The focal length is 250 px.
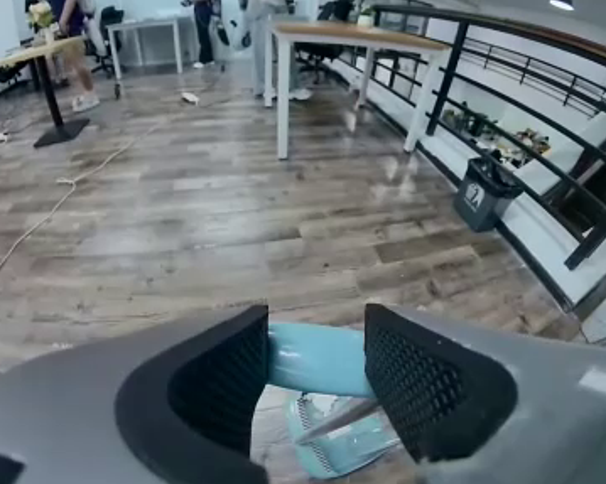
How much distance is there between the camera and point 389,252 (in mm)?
1047

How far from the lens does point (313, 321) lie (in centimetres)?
85.3

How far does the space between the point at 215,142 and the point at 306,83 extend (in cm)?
169.0

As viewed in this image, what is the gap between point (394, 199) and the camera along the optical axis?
127.1 centimetres

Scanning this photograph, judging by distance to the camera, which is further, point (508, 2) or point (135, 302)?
point (508, 2)

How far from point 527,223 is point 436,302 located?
75.5cm

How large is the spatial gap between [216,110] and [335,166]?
4.000ft

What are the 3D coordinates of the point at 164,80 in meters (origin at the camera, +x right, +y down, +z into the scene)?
(-1.773, -1.903, 2.517)

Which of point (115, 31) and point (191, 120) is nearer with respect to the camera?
point (191, 120)

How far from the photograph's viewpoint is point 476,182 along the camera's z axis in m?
1.041

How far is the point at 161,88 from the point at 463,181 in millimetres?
2990

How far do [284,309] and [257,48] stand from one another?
210.8cm

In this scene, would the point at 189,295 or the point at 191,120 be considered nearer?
the point at 189,295

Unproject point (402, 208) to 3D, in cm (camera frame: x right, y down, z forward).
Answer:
(50.7, -15.9, 123.2)

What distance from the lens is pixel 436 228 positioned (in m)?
1.149

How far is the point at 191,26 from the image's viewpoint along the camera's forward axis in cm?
283.4

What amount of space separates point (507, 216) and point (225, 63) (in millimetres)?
4001

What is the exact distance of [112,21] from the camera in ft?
7.864

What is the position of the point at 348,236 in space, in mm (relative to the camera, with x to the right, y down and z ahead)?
(195, -18, 1093)

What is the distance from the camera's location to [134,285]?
2.854 feet

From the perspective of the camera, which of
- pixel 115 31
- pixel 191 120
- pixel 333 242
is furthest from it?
pixel 115 31

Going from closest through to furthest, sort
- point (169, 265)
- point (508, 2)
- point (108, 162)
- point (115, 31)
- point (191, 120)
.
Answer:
1. point (169, 265)
2. point (108, 162)
3. point (191, 120)
4. point (115, 31)
5. point (508, 2)

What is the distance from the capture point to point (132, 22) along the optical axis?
221.6cm
